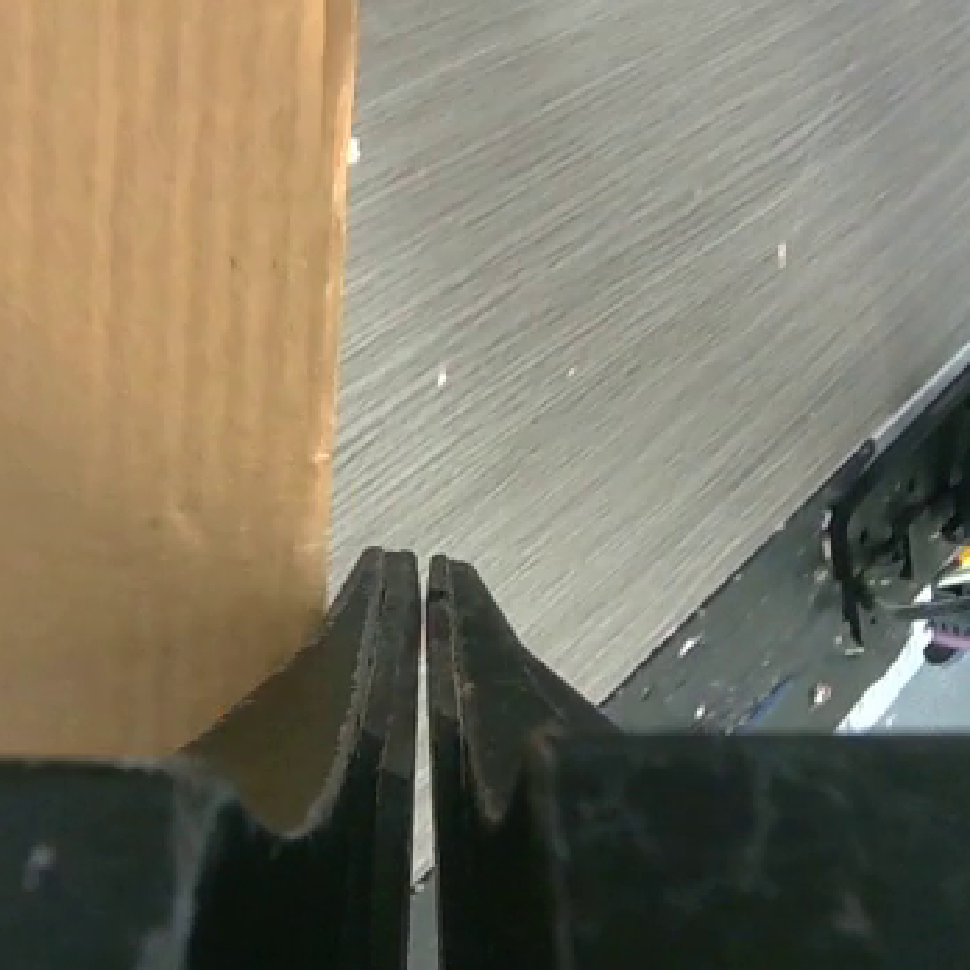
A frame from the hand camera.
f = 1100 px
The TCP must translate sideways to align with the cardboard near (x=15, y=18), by 4 cm to the left.
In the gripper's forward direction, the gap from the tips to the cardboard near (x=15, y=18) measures 2 cm.
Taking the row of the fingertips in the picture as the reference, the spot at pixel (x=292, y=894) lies below it.
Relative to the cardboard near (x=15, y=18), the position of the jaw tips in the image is lower.
